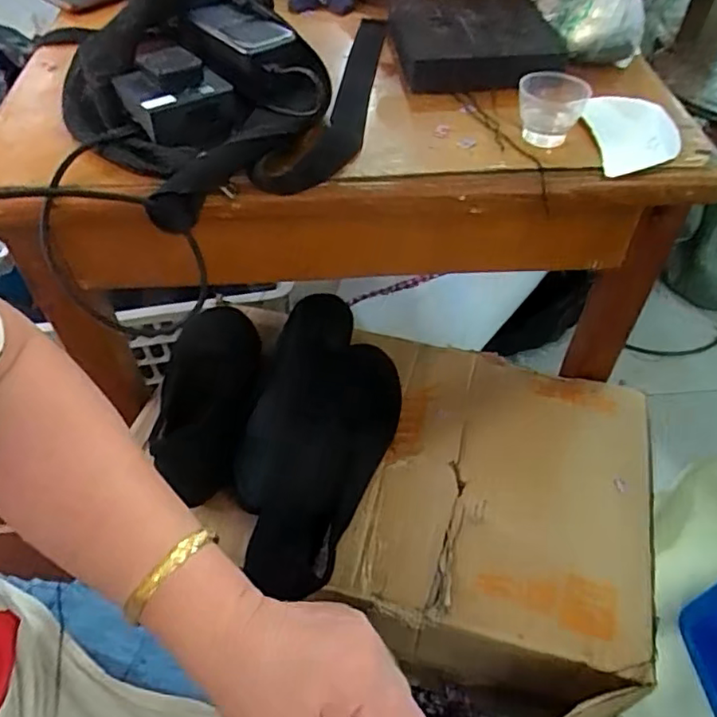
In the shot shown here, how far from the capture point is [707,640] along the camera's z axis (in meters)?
0.776

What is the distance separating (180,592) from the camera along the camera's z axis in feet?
0.994

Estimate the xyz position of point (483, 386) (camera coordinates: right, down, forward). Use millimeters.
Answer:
(141, 32, 668)

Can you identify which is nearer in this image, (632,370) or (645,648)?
(645,648)

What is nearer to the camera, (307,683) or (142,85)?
(307,683)

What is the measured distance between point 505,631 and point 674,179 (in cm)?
41.8

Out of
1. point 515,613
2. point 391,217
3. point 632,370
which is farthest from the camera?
point 632,370

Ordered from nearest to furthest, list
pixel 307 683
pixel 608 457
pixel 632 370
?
pixel 307 683, pixel 608 457, pixel 632 370

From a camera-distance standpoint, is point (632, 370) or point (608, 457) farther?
point (632, 370)

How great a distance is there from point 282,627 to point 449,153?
36.1 centimetres

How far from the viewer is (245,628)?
11.81 inches

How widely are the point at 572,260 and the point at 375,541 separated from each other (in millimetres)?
323

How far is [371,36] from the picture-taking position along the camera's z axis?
0.617m

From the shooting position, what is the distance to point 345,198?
18.20 inches

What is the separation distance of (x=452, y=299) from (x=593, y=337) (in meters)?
0.341

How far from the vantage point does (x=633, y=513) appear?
58.4cm

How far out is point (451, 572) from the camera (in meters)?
0.567

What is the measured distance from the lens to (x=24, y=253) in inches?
19.80

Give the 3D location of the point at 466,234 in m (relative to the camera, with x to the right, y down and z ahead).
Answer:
(0.091, -0.104, 0.498)

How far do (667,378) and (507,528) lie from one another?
637mm

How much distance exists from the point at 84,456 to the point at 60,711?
161mm

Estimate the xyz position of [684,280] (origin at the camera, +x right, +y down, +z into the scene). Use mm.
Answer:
(634, -152, 1136)

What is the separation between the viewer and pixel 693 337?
3.711ft
